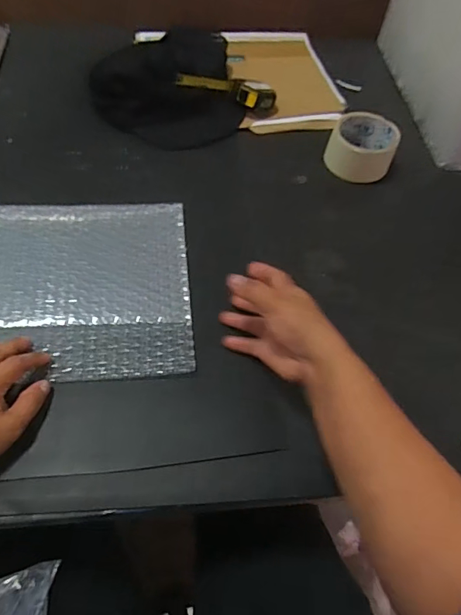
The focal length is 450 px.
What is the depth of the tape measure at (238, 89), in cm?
63.4
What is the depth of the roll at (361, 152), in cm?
61.1
